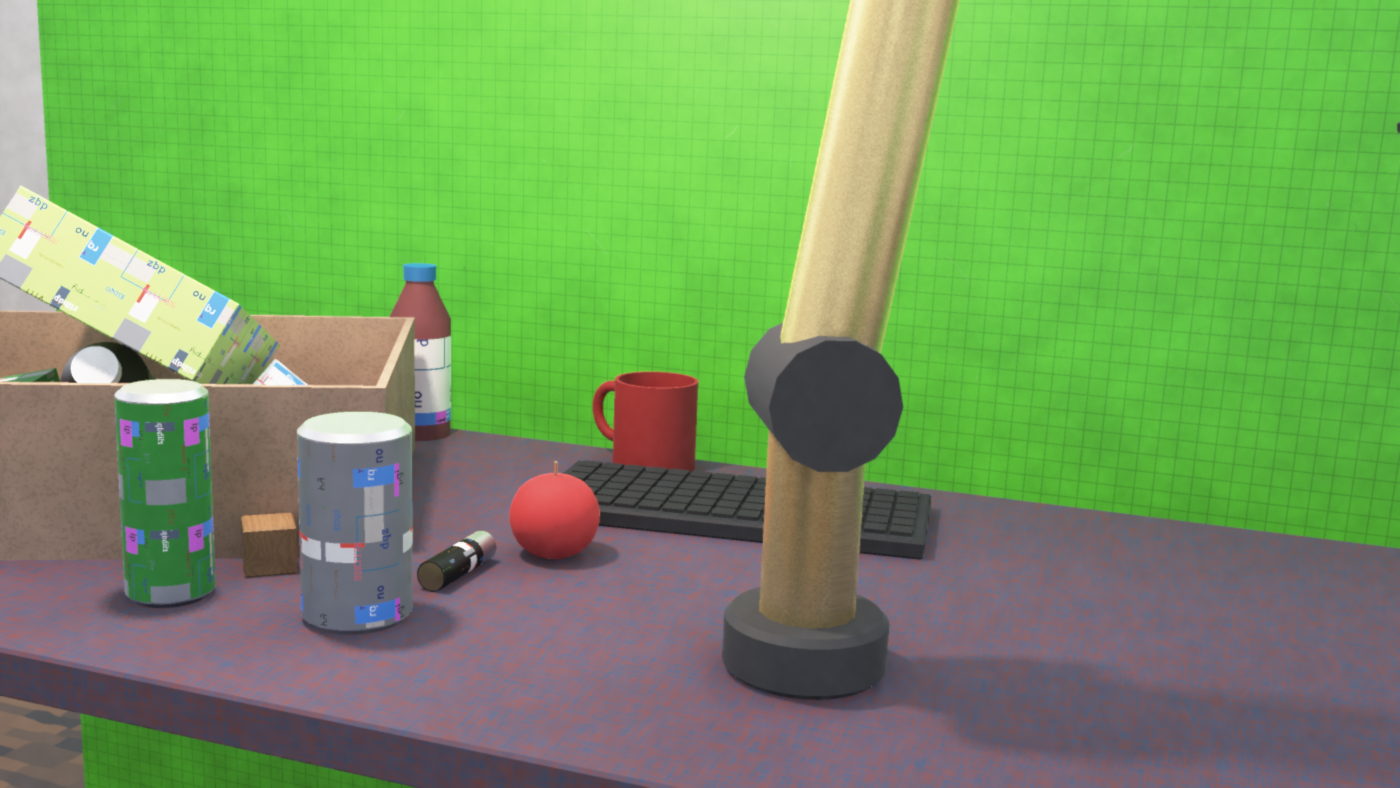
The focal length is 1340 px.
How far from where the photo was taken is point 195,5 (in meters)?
1.536

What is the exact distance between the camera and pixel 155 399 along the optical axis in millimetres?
790

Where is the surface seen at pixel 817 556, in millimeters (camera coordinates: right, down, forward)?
(64, 89, 729)

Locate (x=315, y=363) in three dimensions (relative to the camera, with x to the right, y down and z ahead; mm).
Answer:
(-340, -27, 1181)

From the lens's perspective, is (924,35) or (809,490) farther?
(809,490)

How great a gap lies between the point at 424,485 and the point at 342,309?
1.692ft

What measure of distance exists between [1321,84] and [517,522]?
81.0 centimetres

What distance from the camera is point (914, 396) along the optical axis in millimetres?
1351

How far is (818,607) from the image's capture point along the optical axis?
73.5 cm

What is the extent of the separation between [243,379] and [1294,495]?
37.21 inches

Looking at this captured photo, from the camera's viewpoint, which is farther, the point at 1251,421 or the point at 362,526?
the point at 1251,421

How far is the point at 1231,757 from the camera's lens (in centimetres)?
68.2

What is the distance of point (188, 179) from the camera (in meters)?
1.583

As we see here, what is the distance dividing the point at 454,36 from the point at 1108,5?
2.214 ft

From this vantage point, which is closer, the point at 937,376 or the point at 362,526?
the point at 362,526

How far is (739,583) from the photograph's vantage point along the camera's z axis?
903 mm

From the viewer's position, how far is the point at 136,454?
795 mm
